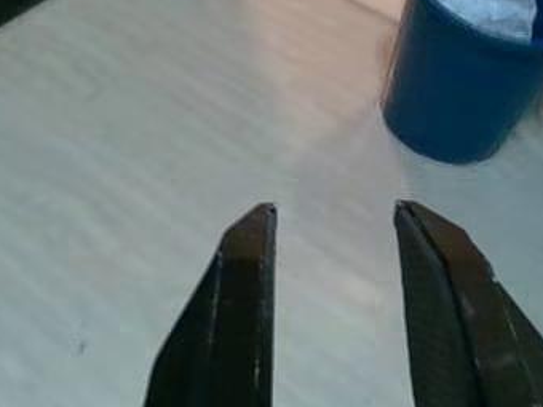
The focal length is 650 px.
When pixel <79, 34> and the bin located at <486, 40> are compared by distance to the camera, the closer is the bin located at <486, 40>.
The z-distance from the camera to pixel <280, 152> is 40.2 inches.
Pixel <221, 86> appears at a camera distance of 43.0 inches.
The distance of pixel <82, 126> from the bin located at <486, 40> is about 23.9 inches.
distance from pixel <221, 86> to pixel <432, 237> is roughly 40.4 inches
